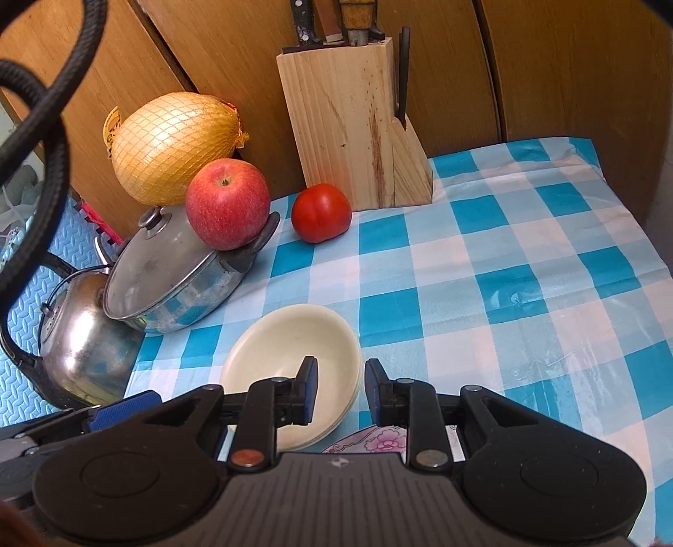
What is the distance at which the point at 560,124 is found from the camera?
0.33 m

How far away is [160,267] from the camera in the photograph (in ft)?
1.03

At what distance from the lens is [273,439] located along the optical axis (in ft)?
0.21

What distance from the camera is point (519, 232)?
0.935 feet

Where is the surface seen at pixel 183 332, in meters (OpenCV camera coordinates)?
(-0.206, 0.053, 0.379)

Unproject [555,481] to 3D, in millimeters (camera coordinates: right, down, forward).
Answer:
(42, 37, 42)

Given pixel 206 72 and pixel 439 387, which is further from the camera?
pixel 206 72

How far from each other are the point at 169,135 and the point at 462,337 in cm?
35.9

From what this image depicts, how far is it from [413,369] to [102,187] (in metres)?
0.64

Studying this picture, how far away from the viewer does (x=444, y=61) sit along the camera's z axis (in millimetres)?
299

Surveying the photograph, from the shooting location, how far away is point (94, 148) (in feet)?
1.30

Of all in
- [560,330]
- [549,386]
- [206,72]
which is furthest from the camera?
[206,72]

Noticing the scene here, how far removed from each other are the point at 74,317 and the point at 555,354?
1.928ft

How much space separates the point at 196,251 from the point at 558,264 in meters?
0.37

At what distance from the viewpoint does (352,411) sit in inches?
9.10

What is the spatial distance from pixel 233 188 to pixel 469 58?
331 millimetres

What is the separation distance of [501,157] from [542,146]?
0.07m

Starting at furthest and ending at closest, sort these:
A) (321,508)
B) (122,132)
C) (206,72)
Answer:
(206,72)
(122,132)
(321,508)

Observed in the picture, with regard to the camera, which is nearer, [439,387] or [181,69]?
[439,387]

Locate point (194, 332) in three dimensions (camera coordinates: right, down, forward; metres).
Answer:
(-0.184, 0.051, 0.369)

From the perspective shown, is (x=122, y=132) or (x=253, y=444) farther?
(x=122, y=132)

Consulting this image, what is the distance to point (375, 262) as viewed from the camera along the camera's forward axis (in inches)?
13.04

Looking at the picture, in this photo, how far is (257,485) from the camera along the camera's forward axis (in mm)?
48
